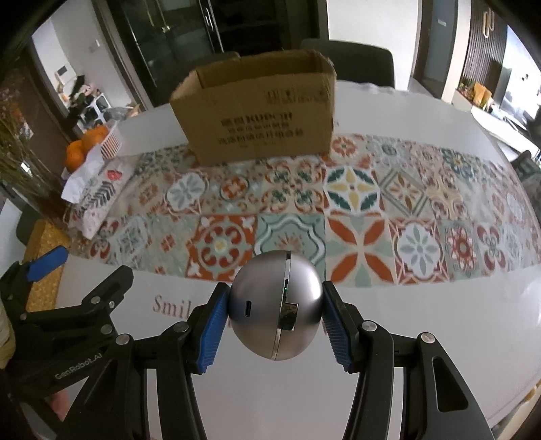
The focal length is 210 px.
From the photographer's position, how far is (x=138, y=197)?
1.161 feet

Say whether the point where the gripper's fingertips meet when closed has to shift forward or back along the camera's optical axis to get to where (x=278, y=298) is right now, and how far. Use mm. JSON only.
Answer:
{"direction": "back", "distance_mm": 33}

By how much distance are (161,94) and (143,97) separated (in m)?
0.17

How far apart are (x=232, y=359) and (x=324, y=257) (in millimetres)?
167

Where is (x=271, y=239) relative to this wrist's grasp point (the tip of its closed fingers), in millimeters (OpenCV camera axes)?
(-4, -28, 143)

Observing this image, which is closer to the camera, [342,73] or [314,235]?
[314,235]

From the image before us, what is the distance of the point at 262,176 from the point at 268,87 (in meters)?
0.14

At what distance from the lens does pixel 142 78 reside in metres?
1.12

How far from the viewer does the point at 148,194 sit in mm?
352

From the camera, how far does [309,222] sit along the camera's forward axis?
27.7cm

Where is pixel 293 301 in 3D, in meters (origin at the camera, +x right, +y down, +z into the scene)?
(0.010, 0.033, 0.096)

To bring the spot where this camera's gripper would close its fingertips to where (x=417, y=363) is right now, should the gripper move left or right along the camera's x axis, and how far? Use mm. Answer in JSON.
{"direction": "right", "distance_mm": 55}

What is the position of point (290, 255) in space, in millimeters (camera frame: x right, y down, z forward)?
(9, 11, 109)

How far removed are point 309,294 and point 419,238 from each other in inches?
9.36

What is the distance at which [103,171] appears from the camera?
12.88 inches

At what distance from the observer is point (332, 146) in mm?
343

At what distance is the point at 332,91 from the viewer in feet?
0.72

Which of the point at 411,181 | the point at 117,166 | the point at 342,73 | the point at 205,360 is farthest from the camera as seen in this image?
the point at 342,73

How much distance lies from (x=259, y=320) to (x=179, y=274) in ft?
0.69

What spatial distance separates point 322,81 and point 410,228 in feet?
0.76

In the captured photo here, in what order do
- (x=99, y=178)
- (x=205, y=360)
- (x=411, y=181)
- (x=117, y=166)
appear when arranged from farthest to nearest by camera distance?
(x=117, y=166), (x=99, y=178), (x=411, y=181), (x=205, y=360)

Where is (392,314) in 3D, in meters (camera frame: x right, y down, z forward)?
(0.141, 0.097, 0.205)

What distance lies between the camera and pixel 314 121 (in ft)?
0.88

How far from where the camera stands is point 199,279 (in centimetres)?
25.9

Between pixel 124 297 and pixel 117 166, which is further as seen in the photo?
pixel 117 166

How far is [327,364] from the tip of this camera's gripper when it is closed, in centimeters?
13.8

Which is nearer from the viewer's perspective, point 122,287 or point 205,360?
point 205,360
